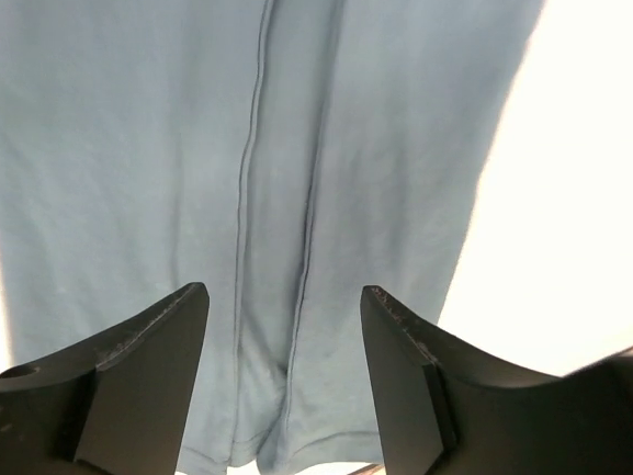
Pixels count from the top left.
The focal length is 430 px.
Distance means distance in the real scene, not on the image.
Going straight from pixel (547, 214) to pixel (632, 54) covers 95 mm.
Out of pixel (65, 88) and pixel (334, 249), the one further from the camera is pixel (334, 249).
Given pixel (150, 371) and pixel (547, 214), the farther one from the lens is pixel (547, 214).
